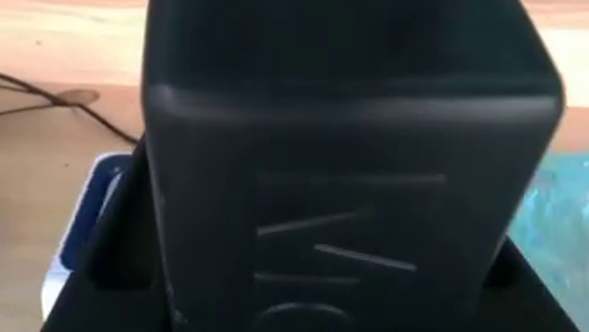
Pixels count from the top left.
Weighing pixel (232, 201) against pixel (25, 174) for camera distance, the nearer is pixel (232, 201).
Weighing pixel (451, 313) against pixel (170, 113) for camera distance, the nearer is pixel (170, 113).
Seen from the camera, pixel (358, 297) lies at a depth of 2.6 inches.
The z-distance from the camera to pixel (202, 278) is 2.5 inches.
